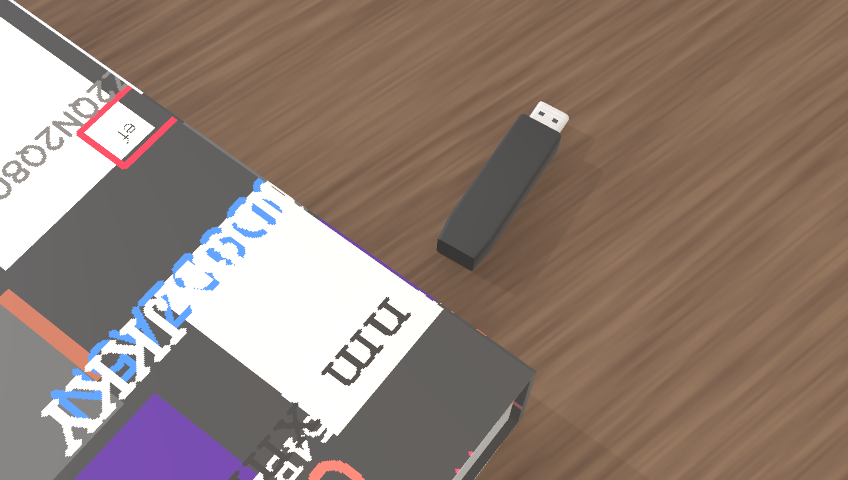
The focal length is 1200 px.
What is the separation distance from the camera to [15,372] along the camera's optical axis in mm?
227

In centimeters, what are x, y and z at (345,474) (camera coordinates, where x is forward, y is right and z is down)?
(22.0, -1.4, 4.3)

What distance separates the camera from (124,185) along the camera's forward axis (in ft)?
0.81

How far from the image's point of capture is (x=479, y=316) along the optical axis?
0.27 m

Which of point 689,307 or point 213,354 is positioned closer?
point 213,354

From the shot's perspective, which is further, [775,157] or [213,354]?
[775,157]

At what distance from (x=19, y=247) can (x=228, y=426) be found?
0.188ft

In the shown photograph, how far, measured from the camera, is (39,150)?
249mm

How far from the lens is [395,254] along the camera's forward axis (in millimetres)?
271

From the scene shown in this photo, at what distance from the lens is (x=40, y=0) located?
301 millimetres

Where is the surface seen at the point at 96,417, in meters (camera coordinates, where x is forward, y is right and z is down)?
(0.223, -0.061, 0.033)

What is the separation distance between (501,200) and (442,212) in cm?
1.5

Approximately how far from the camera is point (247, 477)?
219mm

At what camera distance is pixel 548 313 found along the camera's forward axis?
266 millimetres

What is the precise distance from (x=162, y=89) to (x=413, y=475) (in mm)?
122

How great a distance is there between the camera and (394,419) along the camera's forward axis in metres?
0.23

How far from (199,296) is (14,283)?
1.43 inches

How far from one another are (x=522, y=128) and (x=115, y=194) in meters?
0.09

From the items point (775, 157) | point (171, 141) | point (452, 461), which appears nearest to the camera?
point (452, 461)

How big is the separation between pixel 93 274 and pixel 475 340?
2.99 inches

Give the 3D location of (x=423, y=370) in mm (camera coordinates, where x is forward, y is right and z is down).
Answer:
(229, 0, 25)

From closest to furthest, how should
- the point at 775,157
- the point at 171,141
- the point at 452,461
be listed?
the point at 452,461
the point at 171,141
the point at 775,157
